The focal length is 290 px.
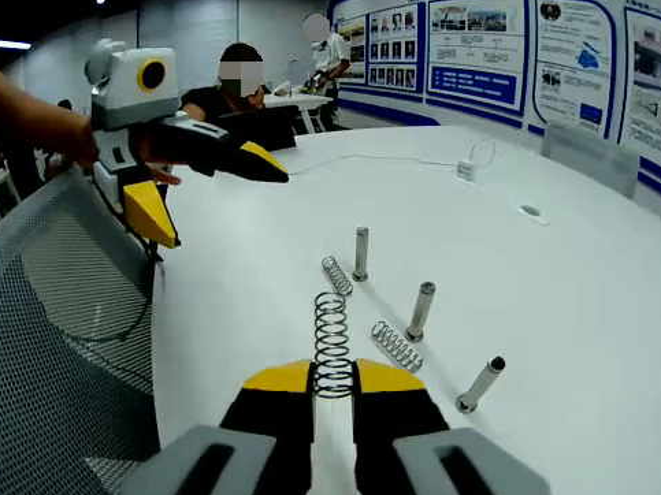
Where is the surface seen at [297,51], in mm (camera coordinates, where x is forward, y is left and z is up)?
(3985, 573, 3270)

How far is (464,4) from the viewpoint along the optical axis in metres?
1.683

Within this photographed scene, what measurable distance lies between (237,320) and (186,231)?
20.2cm

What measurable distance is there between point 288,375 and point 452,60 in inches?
116.78

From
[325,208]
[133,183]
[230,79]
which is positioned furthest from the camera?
[230,79]

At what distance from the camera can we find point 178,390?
0.604 ft

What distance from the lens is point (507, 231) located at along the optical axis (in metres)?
0.378

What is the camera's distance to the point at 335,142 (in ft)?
2.601

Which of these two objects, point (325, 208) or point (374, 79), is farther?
point (374, 79)

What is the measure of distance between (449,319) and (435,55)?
2987 millimetres

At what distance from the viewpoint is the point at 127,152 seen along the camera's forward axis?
0.519 feet

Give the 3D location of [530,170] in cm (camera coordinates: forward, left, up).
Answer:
(64.9, -56.5, 20.9)

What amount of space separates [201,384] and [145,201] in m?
0.144

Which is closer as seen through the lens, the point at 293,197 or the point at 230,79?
the point at 293,197

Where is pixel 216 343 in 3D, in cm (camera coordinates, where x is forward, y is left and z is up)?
(22.7, 9.8, -8.5)

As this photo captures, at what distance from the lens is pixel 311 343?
0.232 metres

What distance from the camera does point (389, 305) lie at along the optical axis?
0.268 metres

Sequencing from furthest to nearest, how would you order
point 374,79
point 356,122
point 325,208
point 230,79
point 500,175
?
point 356,122, point 374,79, point 230,79, point 500,175, point 325,208

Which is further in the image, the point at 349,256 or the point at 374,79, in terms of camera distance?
the point at 374,79

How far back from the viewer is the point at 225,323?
0.811 ft

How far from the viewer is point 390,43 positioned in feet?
9.033

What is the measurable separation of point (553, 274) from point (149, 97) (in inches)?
18.67

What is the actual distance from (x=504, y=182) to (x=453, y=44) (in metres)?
2.407
